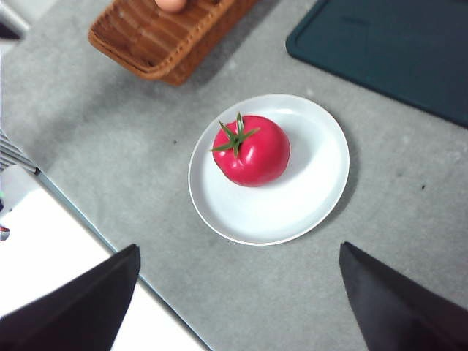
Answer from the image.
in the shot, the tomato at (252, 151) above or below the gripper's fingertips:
above
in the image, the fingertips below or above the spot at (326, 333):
above
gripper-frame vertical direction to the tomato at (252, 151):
down
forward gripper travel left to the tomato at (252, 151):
8.4 in
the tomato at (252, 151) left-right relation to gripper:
right
